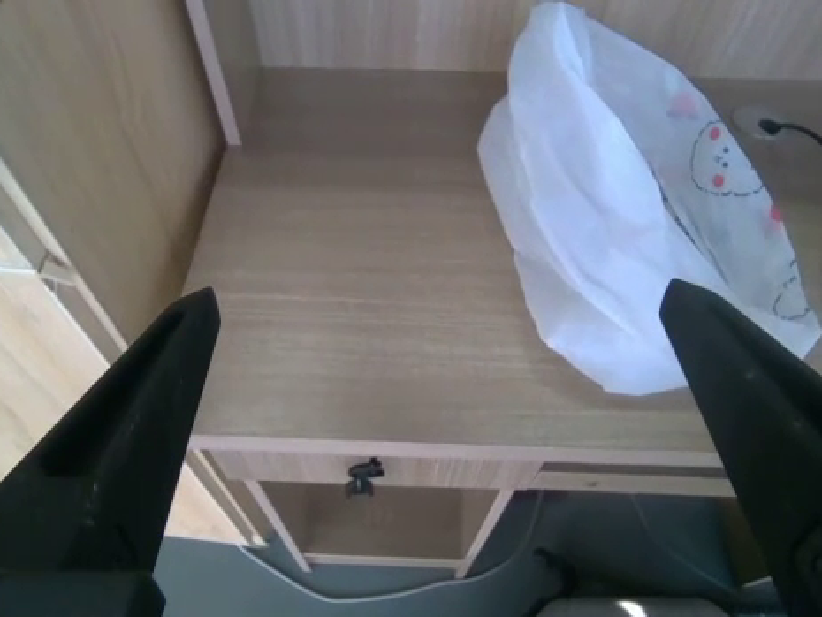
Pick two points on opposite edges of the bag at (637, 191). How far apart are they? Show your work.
Physical size ≈ 22.4 cm
Edges: (508, 237), (745, 154)
Size in the image = √((745 - 508)² + (237 - 154)²) = 251 px
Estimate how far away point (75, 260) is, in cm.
40.6
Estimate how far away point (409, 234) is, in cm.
54.6
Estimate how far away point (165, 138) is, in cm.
50.9
